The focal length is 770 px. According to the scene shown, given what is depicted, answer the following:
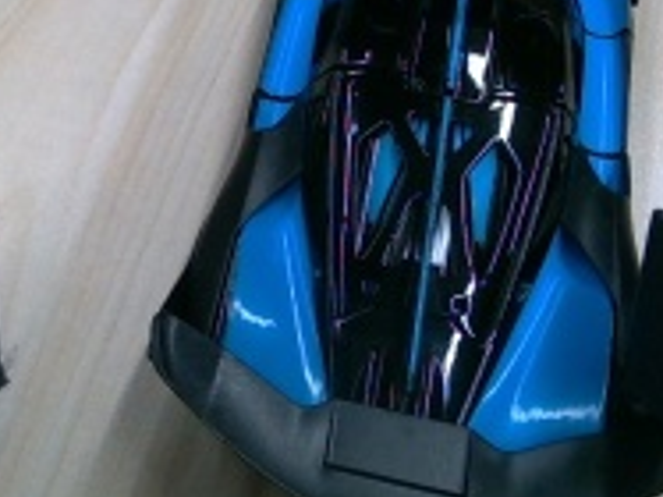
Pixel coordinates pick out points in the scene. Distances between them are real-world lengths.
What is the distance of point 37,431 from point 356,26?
0.281 ft

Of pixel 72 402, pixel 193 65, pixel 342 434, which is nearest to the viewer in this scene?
pixel 342 434

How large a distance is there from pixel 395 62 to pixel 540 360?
5.0cm

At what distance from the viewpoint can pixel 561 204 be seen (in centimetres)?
11.7

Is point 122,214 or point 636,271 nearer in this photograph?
point 636,271

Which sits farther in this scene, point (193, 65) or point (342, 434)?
point (193, 65)

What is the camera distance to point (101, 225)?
14.3 cm

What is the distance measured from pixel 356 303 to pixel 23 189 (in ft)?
0.251

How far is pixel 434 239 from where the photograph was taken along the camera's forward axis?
11.0 centimetres

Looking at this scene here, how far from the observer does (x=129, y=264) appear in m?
0.139

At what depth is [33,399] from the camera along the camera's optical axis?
0.420 feet

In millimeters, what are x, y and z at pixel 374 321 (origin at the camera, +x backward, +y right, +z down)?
(-106, 5, 10)

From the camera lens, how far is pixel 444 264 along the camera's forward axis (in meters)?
0.109

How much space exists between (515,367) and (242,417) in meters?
0.036

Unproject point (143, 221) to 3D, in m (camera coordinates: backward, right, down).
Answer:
(-0.143, -0.036, -0.005)

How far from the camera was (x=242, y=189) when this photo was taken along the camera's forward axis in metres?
0.116

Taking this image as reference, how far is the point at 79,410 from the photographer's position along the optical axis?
12.8 cm

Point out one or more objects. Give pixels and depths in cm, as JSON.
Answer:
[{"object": "blue toy car", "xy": [434, 179], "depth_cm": 11.3}]
